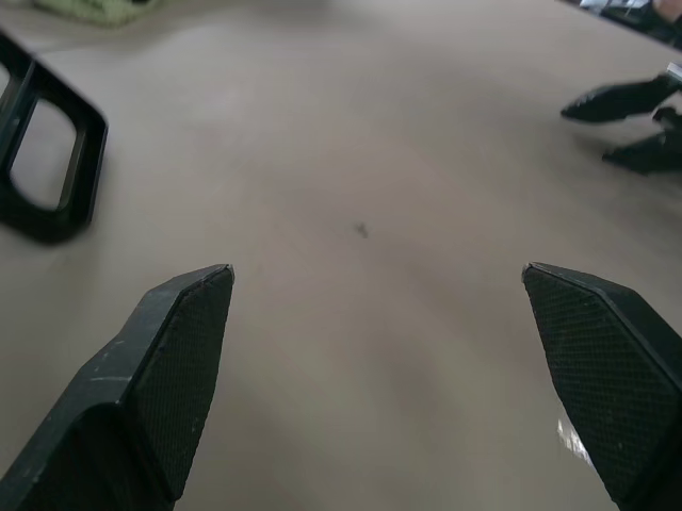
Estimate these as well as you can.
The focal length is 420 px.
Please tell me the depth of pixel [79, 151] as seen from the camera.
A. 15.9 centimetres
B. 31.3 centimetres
A
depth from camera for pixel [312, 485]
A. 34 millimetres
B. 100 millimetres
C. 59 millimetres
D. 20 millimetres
B
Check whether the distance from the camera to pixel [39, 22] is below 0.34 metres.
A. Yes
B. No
A
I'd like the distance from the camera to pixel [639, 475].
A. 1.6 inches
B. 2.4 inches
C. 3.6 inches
B
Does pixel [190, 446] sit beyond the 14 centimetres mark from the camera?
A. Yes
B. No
B
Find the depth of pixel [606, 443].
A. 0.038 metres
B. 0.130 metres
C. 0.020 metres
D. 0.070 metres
D
